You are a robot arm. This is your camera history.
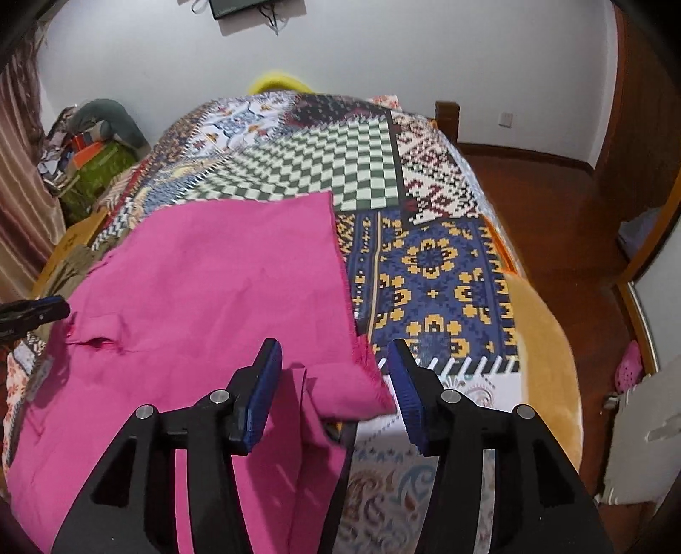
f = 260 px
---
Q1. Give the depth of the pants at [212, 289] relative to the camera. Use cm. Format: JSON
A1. {"estimate_cm": 19.1}

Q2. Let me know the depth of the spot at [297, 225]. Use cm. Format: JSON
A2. {"estimate_cm": 24.4}

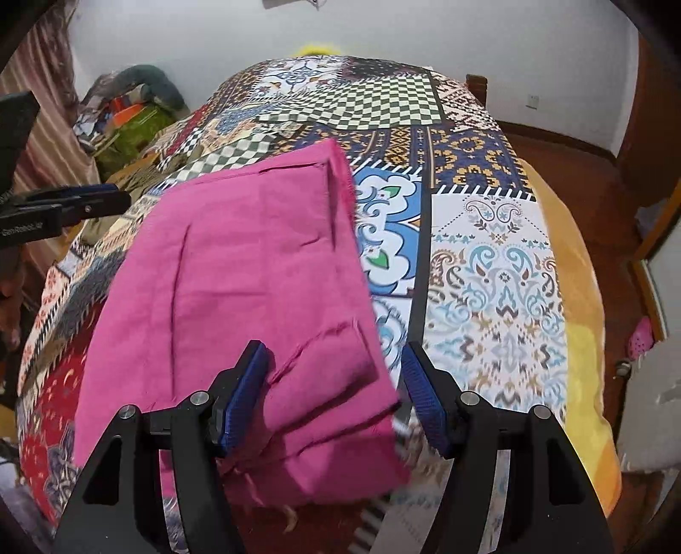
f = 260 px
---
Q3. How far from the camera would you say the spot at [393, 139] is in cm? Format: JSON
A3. {"estimate_cm": 28.5}

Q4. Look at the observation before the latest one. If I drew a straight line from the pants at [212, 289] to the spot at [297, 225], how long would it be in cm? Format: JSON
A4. {"estimate_cm": 10.0}

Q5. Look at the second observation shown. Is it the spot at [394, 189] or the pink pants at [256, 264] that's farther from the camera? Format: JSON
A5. {"estimate": "spot at [394, 189]"}

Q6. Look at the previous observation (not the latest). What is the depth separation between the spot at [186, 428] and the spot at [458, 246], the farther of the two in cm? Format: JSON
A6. {"estimate_cm": 11.9}

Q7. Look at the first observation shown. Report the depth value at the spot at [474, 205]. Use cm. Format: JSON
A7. {"estimate_cm": 20.8}

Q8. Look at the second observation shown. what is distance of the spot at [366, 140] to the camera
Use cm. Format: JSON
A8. {"estimate_cm": 29.3}

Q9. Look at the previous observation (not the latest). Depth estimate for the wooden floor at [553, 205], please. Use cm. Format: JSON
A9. {"estimate_cm": 98.1}

